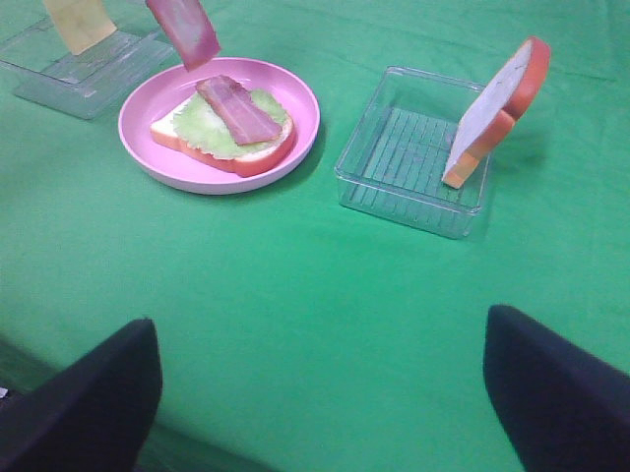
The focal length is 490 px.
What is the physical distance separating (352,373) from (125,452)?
28.5cm

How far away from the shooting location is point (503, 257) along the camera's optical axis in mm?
444

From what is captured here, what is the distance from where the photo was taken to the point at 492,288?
0.421 meters

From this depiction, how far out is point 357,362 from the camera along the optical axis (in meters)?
0.373

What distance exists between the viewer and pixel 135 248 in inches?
17.21

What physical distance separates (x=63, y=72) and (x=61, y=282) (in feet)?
1.035

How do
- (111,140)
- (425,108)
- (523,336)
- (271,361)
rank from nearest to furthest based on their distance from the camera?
(523,336)
(271,361)
(111,140)
(425,108)

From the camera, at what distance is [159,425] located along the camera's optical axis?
1.141 ft

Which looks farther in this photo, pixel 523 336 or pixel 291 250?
pixel 291 250

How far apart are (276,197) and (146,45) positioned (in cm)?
32.0

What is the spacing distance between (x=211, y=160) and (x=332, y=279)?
176 millimetres

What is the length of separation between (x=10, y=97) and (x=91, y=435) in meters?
0.602

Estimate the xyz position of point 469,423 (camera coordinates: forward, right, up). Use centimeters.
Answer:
(34.7, 10.8, -14.3)

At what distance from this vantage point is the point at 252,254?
436 millimetres

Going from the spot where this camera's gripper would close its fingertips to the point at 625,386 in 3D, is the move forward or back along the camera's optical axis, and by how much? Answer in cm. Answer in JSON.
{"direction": "back", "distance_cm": 3.9}

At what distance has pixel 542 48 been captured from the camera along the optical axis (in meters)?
0.435

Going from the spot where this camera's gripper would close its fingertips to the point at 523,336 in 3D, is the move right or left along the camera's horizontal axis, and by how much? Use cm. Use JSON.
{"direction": "right", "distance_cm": 4.2}

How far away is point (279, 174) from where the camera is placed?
0.478m

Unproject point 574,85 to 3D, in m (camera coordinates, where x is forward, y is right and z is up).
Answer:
(0.628, 0.328, 0.169)

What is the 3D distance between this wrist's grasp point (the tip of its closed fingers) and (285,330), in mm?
275

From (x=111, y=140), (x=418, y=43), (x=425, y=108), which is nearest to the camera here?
(x=111, y=140)

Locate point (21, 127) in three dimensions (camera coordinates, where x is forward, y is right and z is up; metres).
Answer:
(0.538, -0.318, 0.099)

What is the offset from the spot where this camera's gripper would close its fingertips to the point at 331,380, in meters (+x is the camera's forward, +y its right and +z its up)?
(0.244, 0.012, -0.088)

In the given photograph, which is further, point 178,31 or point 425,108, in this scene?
point 425,108

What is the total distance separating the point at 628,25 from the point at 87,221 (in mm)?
784

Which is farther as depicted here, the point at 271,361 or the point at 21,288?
the point at 21,288

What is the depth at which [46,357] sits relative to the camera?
37.4 centimetres
